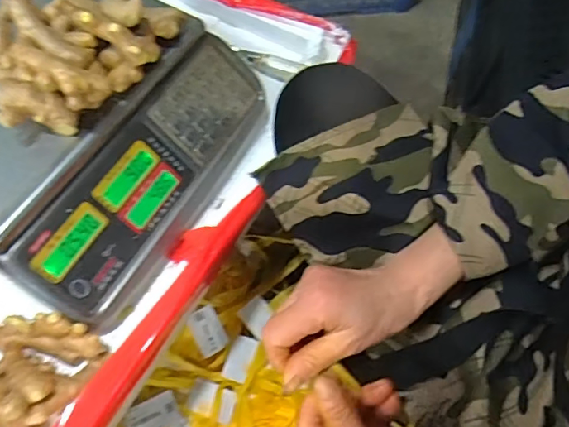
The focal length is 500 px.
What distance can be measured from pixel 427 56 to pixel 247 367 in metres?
0.65

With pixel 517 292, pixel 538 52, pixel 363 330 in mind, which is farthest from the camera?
pixel 538 52

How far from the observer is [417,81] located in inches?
36.39

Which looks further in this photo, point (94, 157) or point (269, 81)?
point (269, 81)

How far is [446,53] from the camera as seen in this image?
0.95 metres

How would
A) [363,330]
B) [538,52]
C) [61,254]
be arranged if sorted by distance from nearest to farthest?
[363,330], [61,254], [538,52]

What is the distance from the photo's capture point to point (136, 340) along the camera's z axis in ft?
1.55

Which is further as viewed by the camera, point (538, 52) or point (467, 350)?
point (538, 52)

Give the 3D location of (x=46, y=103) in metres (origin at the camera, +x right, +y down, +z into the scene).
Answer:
(-0.218, -0.100, 0.438)

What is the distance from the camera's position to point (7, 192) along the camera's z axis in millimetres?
430

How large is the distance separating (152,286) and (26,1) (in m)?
0.30

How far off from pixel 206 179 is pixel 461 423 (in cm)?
32.5

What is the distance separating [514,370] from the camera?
402mm

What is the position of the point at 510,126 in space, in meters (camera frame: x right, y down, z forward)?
(0.179, -0.071, 0.406)

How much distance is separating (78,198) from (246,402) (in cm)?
35.8

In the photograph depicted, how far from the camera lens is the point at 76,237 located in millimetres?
469

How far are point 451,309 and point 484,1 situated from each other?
0.61 meters

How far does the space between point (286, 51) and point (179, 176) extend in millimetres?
256

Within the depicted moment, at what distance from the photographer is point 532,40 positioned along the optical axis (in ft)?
2.73

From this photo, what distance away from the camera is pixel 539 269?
40.1cm

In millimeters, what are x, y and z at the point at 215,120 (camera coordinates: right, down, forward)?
(-79, -106, 554)

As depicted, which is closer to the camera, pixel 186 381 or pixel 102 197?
pixel 102 197

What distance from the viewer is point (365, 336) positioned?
36.7 cm
